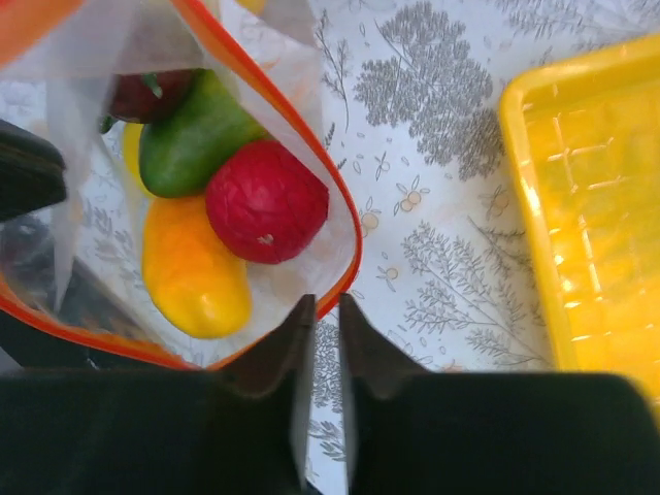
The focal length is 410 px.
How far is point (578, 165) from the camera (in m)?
0.273
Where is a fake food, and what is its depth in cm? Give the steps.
Position in the image: (265, 199)
Opposite edges: (225, 165), (305, 246)
Size in the image = sqrt((305 - 225)^2 + (246 - 165)^2) = 114 px
Real size ≈ 5.8 cm
Depth = focal length * real size / size in the image = 410 * 5.8 / 114 = 20.9 cm
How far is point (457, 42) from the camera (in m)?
0.281
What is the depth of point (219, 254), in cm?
22.7
